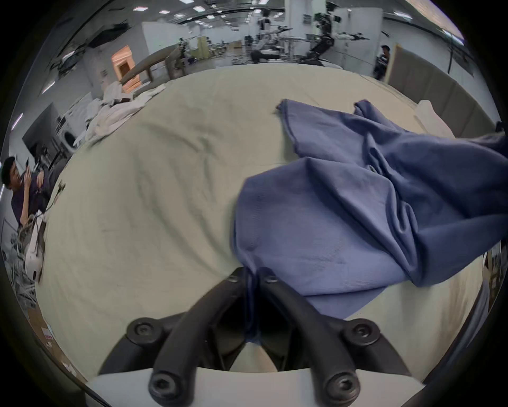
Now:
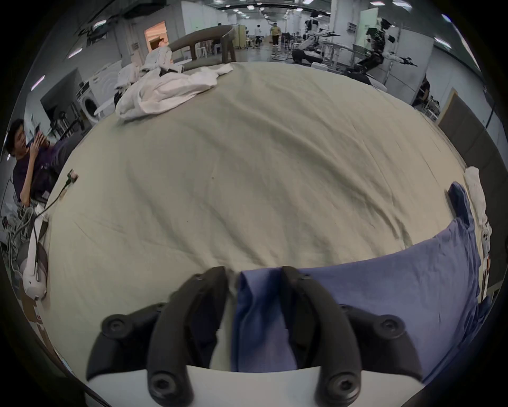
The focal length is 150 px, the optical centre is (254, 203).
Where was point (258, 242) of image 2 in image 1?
[121, 172]
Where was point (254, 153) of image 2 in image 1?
[136, 139]
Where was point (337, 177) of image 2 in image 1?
[167, 133]
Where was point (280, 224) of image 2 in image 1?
[130, 163]
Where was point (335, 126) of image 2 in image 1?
[192, 106]
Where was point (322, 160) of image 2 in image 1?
[165, 129]
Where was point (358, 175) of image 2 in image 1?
[183, 126]
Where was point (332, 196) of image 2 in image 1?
[157, 143]
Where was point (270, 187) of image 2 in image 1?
[134, 150]
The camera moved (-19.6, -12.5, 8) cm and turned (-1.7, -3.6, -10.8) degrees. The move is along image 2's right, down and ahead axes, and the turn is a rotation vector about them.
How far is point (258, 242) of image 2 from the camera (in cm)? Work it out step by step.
Same point in image 1: (121, 172)
Lens distortion: too large to triangulate
Depth by eye ≈ 11.0 cm
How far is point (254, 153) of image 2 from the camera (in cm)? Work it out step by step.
Same point in image 1: (136, 139)
Lens distortion: too large to triangulate
Depth by eye ≈ 15.4 cm
